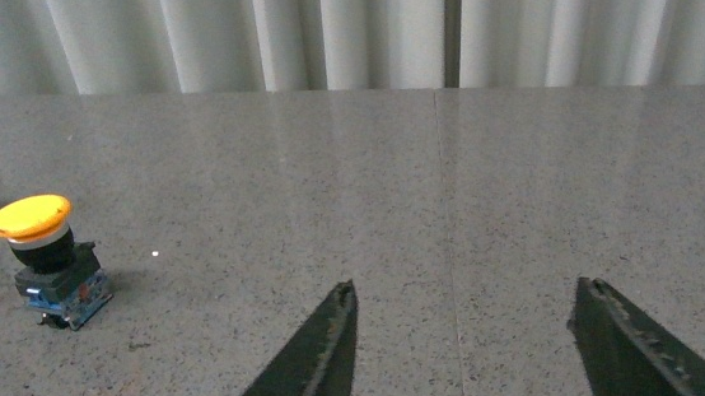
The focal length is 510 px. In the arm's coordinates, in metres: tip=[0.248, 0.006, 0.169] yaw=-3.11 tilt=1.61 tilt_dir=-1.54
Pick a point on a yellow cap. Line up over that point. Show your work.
Yellow cap: pixel (29, 219)
Where the gripper would land: below the image
Offset right in the image ≈ -0.215 m
Offset up in the image ≈ 0.152 m
Image right, in the arm's axes = (cos(yaw), sin(yaw)) = (cos(-3.11), sin(-3.11)) = (-1.000, -0.032)
Image up, in the arm's axes = (-sin(yaw), cos(yaw)) = (0.032, -1.000)
Move = offset right * image right + offset up * image up = -0.215 * (-1.000, -0.032) + 0.152 * (0.032, -1.000) = (0.220, -0.145) m
New position = tip + move = (0.248, 0.006) + (0.220, -0.145) = (0.468, -0.139) m
Length of the move = sqrt(0.220^2 + (-0.145)^2) = 0.263 m
Lined up before moving (within 0.02 m)? 0.263 >= 0.02, so no
